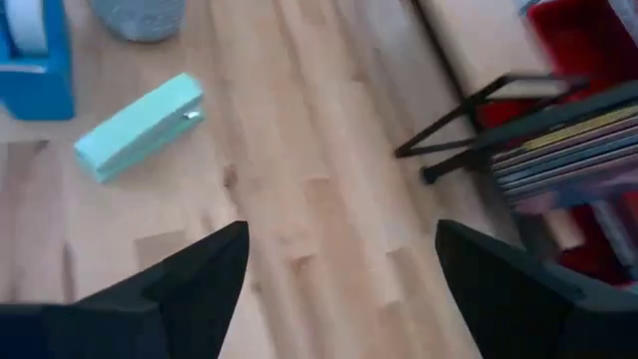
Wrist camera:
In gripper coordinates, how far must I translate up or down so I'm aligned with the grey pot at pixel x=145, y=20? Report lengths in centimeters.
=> up: 9.2 cm
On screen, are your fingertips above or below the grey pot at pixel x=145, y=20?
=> below
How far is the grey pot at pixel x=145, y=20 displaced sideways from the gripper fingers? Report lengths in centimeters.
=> left: 18.6 cm
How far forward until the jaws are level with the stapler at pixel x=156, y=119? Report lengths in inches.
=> about 7.5 in
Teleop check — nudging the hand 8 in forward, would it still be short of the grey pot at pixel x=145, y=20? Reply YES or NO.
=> YES
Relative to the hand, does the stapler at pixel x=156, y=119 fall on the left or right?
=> left
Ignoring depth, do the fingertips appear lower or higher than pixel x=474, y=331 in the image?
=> higher
